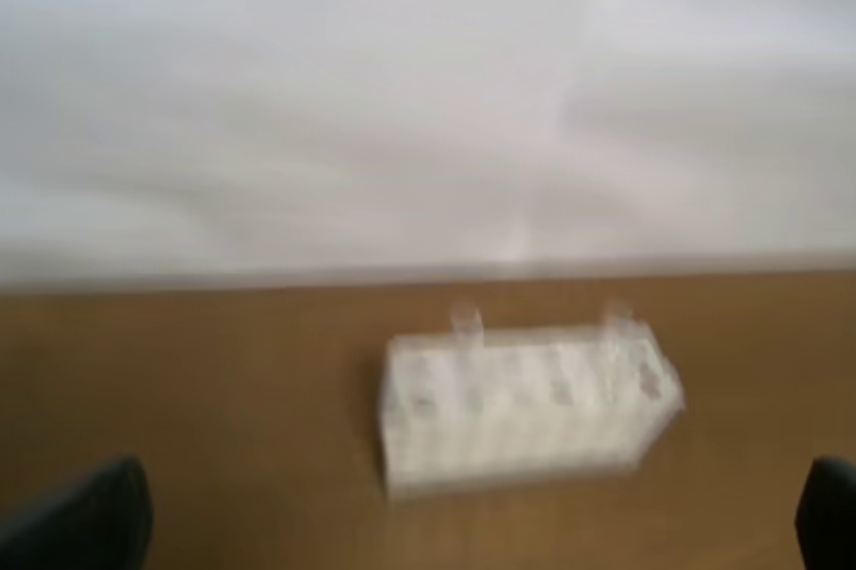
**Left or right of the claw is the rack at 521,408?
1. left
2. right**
2.

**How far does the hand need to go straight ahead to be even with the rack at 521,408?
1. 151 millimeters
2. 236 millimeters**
2.

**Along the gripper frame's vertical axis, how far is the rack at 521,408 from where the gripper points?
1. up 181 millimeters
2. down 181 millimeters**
2.

